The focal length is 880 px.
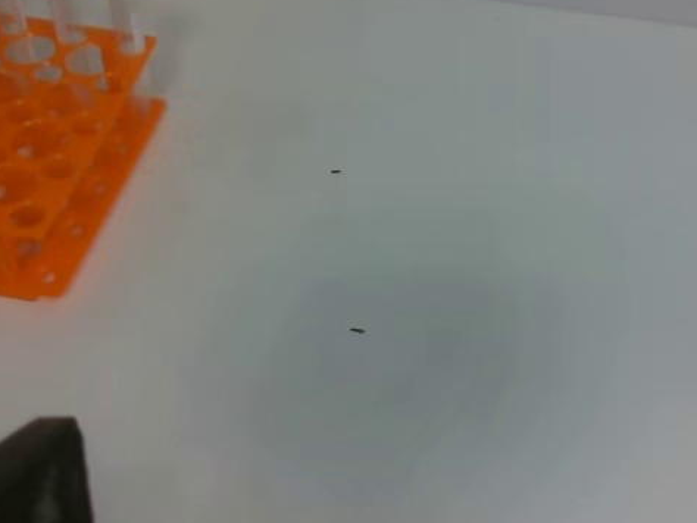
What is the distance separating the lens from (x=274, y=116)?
593 mm

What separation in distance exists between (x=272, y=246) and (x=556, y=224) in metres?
0.17

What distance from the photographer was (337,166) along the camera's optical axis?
0.56 metres

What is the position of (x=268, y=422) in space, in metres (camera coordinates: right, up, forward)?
(-0.039, -0.078, 0.432)

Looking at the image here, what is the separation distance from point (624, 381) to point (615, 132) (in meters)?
0.20

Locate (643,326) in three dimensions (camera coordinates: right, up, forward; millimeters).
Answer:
(158, -35, 471)

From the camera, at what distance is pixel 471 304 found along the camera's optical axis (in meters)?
0.48

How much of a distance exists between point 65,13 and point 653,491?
40.9 centimetres

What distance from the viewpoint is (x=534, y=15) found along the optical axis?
681mm

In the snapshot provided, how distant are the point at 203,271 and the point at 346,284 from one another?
8.0 cm

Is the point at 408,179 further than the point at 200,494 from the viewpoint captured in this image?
Yes

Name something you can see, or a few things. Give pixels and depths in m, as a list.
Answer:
- rack [12, 160]: 0.482 m

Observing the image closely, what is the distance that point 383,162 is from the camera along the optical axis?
56.2cm

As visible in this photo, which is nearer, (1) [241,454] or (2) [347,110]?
(1) [241,454]

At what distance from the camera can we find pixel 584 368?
45.3 centimetres

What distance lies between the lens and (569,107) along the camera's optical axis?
0.60 meters

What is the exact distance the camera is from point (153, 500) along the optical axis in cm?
40.5

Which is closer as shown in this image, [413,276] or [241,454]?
[241,454]
